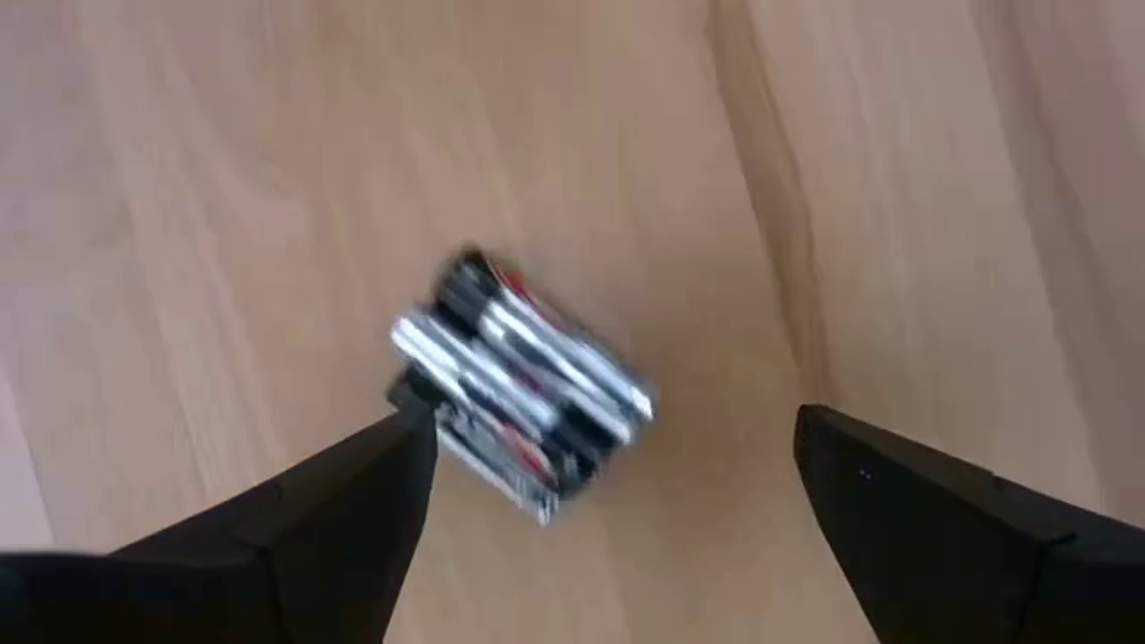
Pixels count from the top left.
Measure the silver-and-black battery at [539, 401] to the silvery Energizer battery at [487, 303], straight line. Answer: 0.02 metres.
